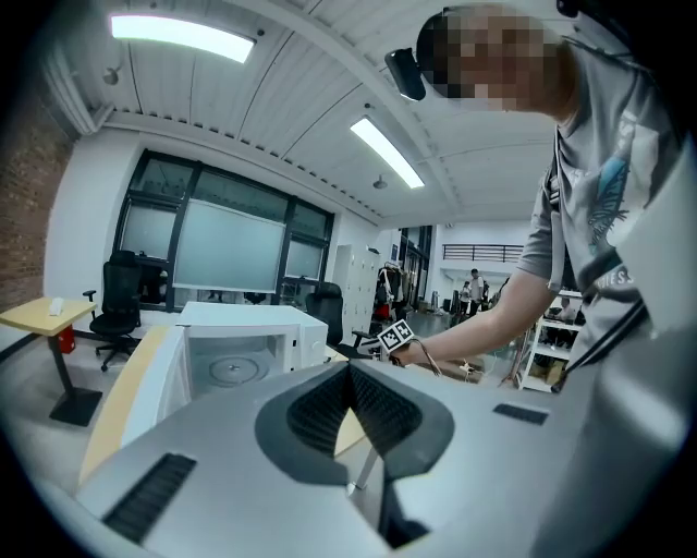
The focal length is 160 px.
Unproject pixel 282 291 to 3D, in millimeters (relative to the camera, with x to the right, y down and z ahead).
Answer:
(-1304, 214, 3009)

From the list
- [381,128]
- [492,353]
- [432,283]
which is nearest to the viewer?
[381,128]

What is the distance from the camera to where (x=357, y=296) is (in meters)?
3.27

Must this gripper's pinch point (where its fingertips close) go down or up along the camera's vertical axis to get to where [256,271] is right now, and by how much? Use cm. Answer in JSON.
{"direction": "up", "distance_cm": 20.1}

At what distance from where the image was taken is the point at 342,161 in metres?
2.22

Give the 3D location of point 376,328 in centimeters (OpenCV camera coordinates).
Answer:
(63.3, 119.7, 395.3)

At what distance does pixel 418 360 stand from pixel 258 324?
0.50m

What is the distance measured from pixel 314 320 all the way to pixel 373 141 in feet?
5.70

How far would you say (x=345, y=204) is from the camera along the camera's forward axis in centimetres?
331.7

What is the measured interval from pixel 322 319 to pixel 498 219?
3.53 m

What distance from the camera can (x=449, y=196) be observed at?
233.5 centimetres

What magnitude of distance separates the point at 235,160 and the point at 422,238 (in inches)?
226.47

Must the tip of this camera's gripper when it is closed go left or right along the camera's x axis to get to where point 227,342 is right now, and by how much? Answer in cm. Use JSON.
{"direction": "left", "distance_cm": 55.2}

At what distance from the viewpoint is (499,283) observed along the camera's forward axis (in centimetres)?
535.1

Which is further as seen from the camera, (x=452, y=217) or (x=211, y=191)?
(x=452, y=217)

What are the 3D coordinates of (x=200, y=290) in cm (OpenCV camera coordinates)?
(-233.4, 15.7, 204.0)

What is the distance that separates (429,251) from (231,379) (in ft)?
21.91

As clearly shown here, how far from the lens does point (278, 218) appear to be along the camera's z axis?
287.1cm

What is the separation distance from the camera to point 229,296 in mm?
2371

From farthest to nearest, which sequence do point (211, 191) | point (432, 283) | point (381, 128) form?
point (432, 283)
point (211, 191)
point (381, 128)

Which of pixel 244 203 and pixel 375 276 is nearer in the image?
pixel 244 203

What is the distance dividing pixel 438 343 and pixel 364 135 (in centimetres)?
179.5

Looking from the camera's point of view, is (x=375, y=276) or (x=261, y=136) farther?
(x=375, y=276)

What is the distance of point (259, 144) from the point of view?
5.980 feet

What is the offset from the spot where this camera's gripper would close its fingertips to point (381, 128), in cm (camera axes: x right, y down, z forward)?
(35.0, -181.7, 137.0)

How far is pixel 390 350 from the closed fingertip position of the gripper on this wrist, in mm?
398

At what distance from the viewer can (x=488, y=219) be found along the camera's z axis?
2.52 metres
